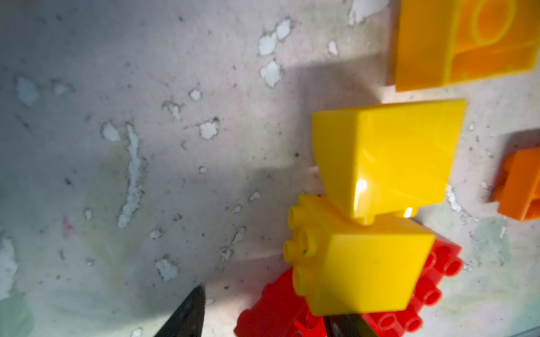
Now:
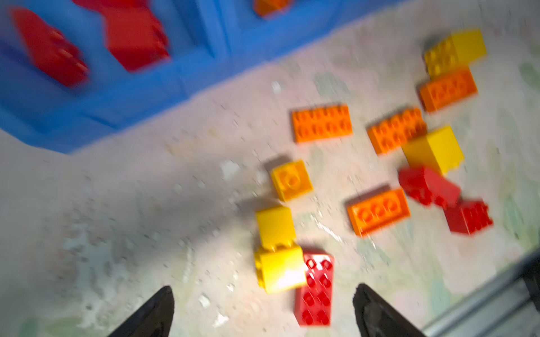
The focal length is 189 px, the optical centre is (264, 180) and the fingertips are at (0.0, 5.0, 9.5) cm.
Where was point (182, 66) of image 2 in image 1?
out of view
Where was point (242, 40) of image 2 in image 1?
out of view
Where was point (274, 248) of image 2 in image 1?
[369, 221]
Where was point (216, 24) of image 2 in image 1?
out of view
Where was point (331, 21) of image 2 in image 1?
out of view
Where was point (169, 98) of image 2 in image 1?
out of view
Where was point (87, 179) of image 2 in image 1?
out of view
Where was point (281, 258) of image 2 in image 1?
[381, 252]
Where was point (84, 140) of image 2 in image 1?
out of view
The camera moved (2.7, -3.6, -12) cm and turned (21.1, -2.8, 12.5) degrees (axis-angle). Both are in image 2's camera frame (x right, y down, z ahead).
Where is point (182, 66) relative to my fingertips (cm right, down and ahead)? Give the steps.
In image 1: out of view, so can't triangulate
Depth ≈ 14.4 cm
Right of the camera ≈ -6.2 cm
Down from the camera ≈ -8.1 cm
From the fingertips = (right, down, depth) - fingertips = (-6.2, -8.1, 14.4) - (0.0, 5.0, 9.5) = (-6.2, -13.1, 4.9) cm
Between the fingers? no
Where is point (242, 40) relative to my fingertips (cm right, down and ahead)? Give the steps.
In image 1: out of view, so can't triangulate
Depth ≈ 14.6 cm
Right of the camera ≈ -1.7 cm
Down from the camera ≈ -10.1 cm
From the fingertips = (right, down, depth) - fingertips = (-1.7, -10.1, 14.6) - (0.0, 5.0, 9.5) = (-1.7, -15.1, 5.1) cm
Between the fingers? no
